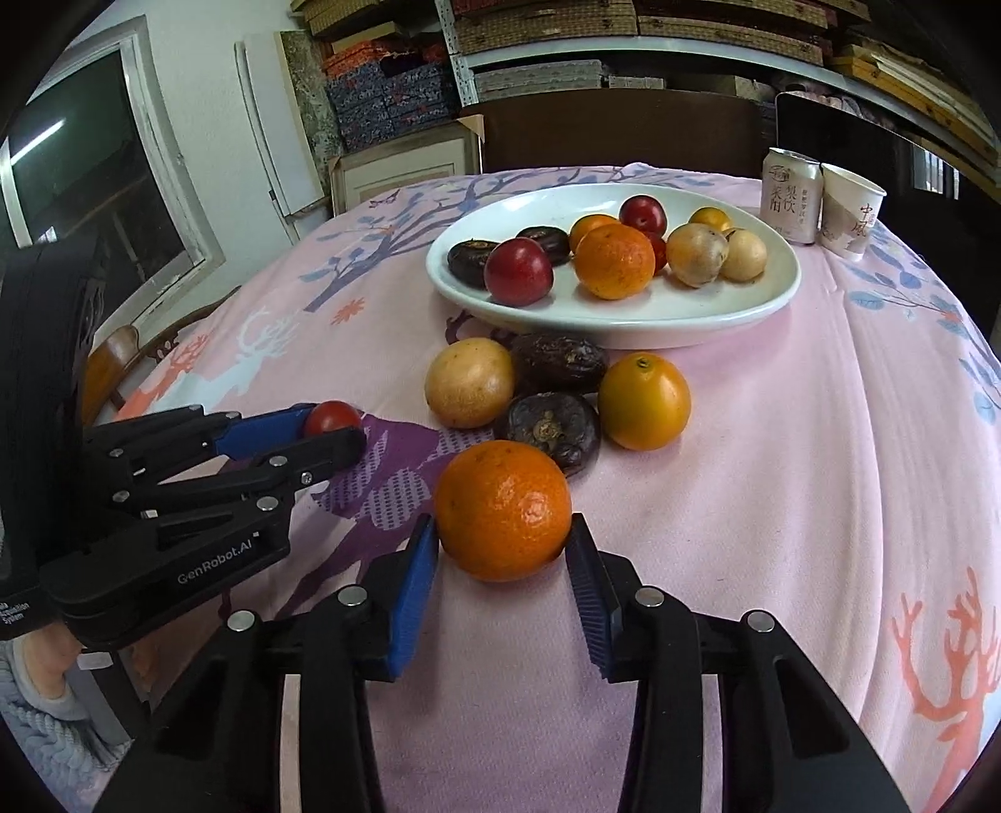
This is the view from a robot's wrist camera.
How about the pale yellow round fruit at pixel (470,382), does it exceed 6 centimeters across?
No.
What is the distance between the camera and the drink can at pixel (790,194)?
Approximately 23.2 centimeters.
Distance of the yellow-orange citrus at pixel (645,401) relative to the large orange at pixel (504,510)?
Approximately 6.6 centimeters.
